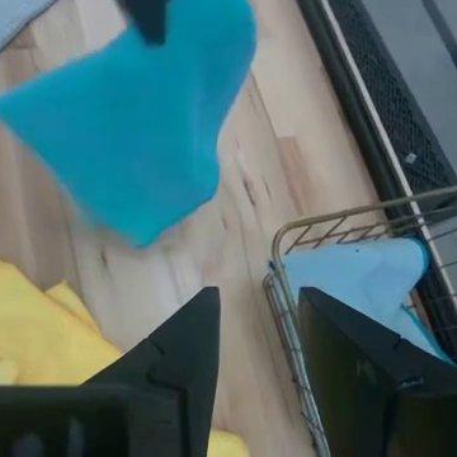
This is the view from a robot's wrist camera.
(1) Would turning the camera right swing it away from or toward the yellow towel seen at [22, 338]? Return JSON.
Solution: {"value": "away from"}
(2) Which vertical line of a 3x3 composition grid lies farther from the yellow towel seen at [22, 338]: left or right? Return JSON.
Solution: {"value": "right"}
